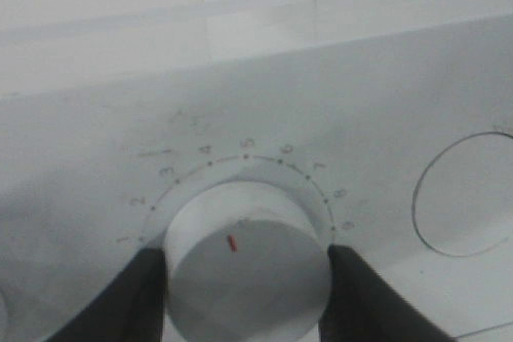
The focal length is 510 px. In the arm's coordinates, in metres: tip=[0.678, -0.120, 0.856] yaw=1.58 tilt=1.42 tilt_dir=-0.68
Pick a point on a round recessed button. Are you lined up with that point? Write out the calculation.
Round recessed button: pixel (475, 194)
Going straight down, the gripper lands at: (239, 284)
Error right in the picture ≈ -0.009 m (as if seen from straight overhead; perspective puts the point's pixel right of the landing spot)
Error up in the picture ≈ -0.004 m
Picture right, in the arm's axes = (cos(yaw), sin(yaw)) = (cos(1.58), sin(1.58)) = (-0.009, 1.000)
Picture up, in the arm's axes = (-sin(yaw), cos(yaw)) = (-1.000, -0.009)
Move = error right × picture right + error up × picture up = -0.009 × (-0.009, 1.000) + (-0.004) × (-1.000, -0.009) = (0.004, -0.009) m
Goal = tip + move = (0.678, -0.120) + (0.004, -0.009) = (0.682, -0.129) m
Distance to move = √(0.004² + (-0.009)²) = 0.010 m
Lined up (within 0.02 m)? 0.010 < 0.02, so yes
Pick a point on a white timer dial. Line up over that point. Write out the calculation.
White timer dial: pixel (244, 269)
Going straight down, the gripper lands at: (239, 284)
Error right in the picture ≈ -0.002 m
Error up in the picture ≈ 0.015 m
Picture right, in the arm's axes = (cos(yaw), sin(yaw)) = (cos(1.58), sin(1.58)) = (-0.009, 1.000)
Picture up, in the arm's axes = (-sin(yaw), cos(yaw)) = (-1.000, -0.009)
Move = error right × picture right + error up × picture up = -0.002 × (-0.009, 1.000) + 0.015 × (-1.000, -0.009) = (-0.015, -0.002) m
Goal = tip + move = (0.678, -0.120) + (-0.015, -0.002) = (0.663, -0.122) m
Distance to move = √((-0.015)² + (-0.002)²) = 0.015 m
Lined up to begin with (within 0.02 m)? 0.015 < 0.02, so yes
